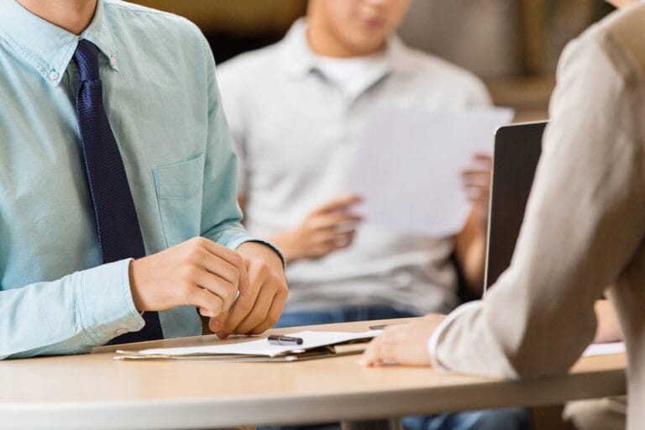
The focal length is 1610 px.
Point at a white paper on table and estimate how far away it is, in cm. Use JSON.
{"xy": [266, 345], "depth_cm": 177.0}
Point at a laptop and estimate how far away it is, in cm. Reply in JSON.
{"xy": [511, 191], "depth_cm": 184.3}
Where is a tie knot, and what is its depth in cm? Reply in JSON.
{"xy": [86, 60], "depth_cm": 192.5}
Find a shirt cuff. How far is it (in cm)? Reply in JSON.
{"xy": [108, 302], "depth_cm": 174.9}
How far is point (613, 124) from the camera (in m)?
1.458
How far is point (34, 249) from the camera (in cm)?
184.6
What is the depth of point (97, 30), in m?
1.983
